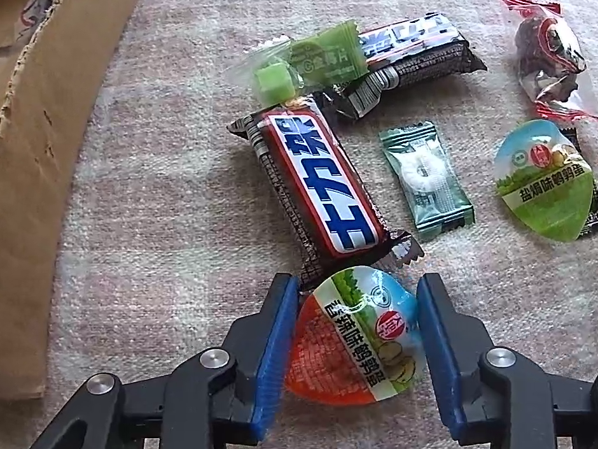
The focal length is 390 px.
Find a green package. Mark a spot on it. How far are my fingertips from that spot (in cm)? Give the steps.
Where the fingertips would meet: pixel (356, 287), depth ≈ 13.1 cm
Green package: pixel (437, 201), depth ≈ 14.7 cm
Ahead = object depth − fingertip depth = 14.7 − 13.1 = 1.6 cm
Right of the fingertips ≈ 3.1 cm
Down from the fingertips ≈ -2.8 cm
Total distance = √(ahead² + right² + down²) = √(1.6² + 3.1² + (-2.8)²) = 4.5 cm
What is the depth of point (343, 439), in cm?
10.7
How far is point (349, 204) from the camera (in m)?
0.126
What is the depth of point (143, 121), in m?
0.147
